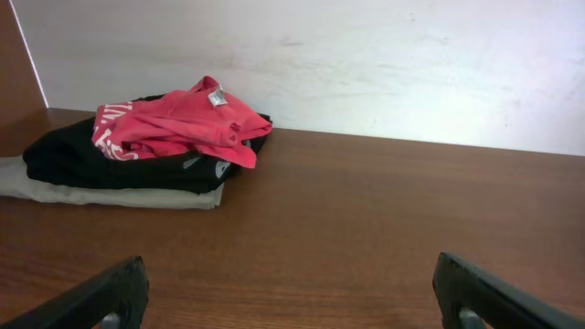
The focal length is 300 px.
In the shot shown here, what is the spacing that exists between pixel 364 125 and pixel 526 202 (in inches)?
12.05

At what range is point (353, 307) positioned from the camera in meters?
0.28

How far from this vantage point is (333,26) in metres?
0.54

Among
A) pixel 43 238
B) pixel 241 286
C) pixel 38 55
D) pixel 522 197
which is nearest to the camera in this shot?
pixel 241 286

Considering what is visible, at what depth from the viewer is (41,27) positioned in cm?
56.7

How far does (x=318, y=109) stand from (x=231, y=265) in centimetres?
39.1

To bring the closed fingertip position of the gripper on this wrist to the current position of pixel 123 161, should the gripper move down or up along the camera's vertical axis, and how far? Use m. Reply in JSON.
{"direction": "up", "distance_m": 0.039}

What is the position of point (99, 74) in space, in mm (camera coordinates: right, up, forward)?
(-399, 188, 604)

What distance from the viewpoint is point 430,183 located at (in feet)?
1.60

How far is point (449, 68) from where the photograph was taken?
55.7 centimetres

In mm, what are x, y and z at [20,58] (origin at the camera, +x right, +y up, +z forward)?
(-538, 211, 580)

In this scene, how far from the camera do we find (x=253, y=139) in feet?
1.65

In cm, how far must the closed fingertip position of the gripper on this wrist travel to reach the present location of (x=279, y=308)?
20.4

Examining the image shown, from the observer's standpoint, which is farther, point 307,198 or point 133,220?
point 307,198

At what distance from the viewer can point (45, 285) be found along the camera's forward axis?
0.902 feet

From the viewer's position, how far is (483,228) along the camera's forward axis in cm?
39.6

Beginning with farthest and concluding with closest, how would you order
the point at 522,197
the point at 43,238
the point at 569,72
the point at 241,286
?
the point at 569,72 → the point at 522,197 → the point at 43,238 → the point at 241,286

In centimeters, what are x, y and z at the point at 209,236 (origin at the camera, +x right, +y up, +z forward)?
(-9.8, -8.3, 34.7)

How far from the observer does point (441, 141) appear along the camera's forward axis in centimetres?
62.9

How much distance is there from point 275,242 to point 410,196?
22.8cm

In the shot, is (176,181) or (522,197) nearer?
(176,181)

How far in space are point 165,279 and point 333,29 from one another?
0.48 meters

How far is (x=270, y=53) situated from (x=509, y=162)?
0.52 meters

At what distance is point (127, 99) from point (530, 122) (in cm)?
83.7

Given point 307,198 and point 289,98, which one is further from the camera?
point 289,98

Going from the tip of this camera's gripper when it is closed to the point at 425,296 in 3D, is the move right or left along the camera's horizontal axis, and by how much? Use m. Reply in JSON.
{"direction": "right", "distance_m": 0.134}

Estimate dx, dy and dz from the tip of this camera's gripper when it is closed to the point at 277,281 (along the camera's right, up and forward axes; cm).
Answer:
(-1.5, -8.3, 20.5)
